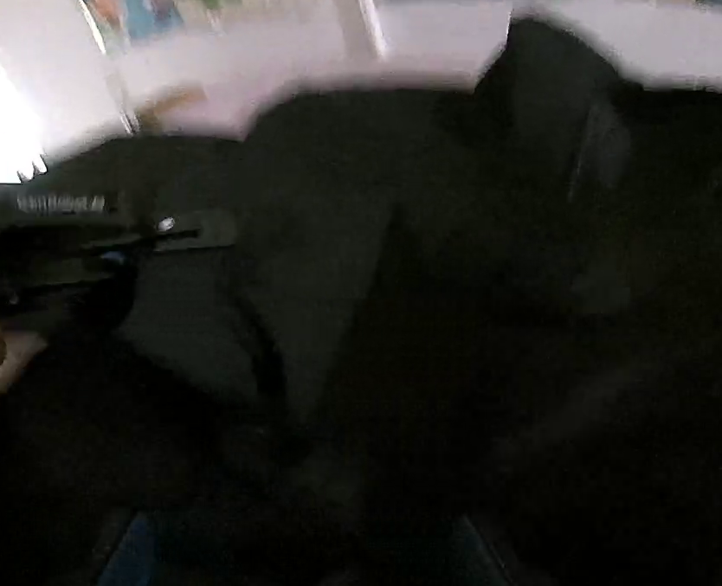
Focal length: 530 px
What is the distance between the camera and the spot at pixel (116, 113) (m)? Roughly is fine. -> 0.91 m
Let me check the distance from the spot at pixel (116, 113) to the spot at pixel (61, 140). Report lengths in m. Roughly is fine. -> 0.31 m
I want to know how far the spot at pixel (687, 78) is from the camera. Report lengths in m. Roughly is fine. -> 0.41 m
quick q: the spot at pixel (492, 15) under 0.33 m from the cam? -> no
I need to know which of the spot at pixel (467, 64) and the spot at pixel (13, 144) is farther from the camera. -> the spot at pixel (13, 144)
